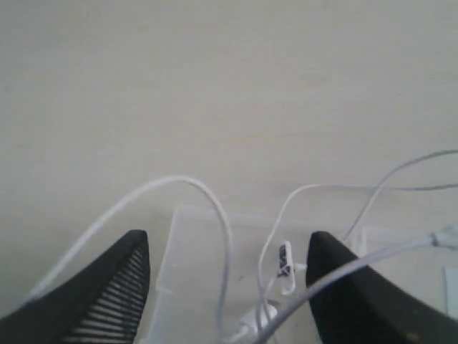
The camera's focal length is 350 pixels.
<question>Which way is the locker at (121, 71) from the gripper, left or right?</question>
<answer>no locker in view</answer>
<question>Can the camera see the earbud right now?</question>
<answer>yes</answer>
